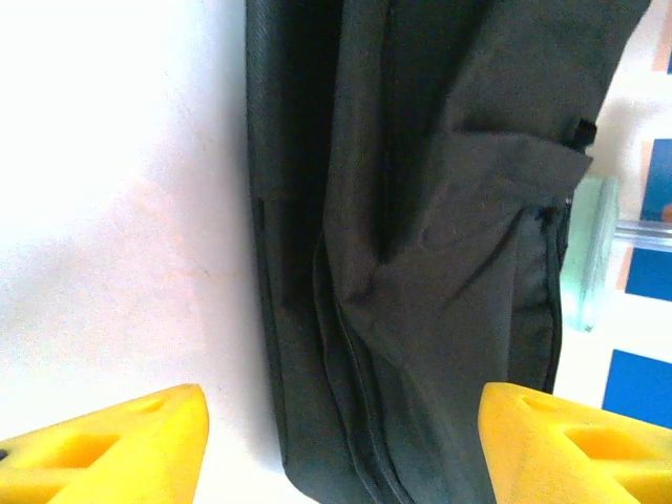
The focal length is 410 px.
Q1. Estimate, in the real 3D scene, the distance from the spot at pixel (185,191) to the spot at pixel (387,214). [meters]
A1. 0.075

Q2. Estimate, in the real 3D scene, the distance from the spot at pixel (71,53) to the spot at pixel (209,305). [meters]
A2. 0.092

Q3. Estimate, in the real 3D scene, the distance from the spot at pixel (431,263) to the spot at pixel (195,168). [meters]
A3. 0.105

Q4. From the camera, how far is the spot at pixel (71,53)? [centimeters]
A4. 11.0

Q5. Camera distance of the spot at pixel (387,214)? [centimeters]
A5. 16.1

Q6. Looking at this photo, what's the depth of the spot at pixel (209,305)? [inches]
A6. 6.3

